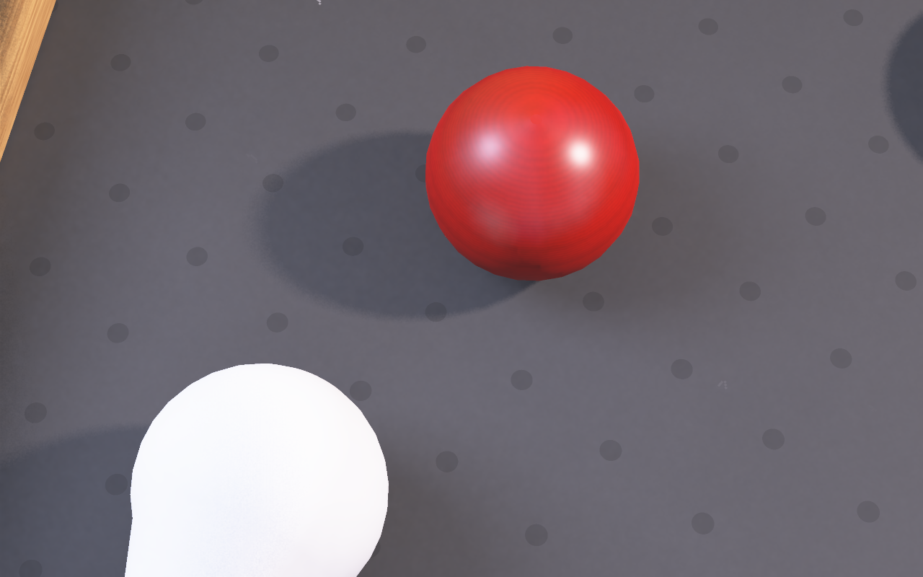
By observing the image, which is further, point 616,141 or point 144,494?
point 616,141

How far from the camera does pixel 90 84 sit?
1.268 ft

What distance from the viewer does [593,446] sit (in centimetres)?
35.1

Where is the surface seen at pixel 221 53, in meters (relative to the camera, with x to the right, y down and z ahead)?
(-0.053, -0.052, 0.390)

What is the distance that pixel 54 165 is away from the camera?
37.8cm

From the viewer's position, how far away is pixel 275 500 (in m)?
0.30

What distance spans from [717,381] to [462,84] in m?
0.09

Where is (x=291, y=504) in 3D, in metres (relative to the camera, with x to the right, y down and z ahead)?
(-0.029, 0.037, 0.300)

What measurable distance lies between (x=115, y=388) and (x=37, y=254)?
1.40 inches

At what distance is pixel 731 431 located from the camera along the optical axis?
1.156 feet

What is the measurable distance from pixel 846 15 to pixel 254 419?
173mm

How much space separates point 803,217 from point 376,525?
12.0 centimetres

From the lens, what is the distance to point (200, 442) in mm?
303

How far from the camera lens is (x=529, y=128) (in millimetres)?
333

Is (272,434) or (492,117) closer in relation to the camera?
(272,434)

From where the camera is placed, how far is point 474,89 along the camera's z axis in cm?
34.4

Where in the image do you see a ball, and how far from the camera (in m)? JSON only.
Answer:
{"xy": [532, 173], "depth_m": 0.331}

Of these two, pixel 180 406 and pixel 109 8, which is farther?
pixel 109 8
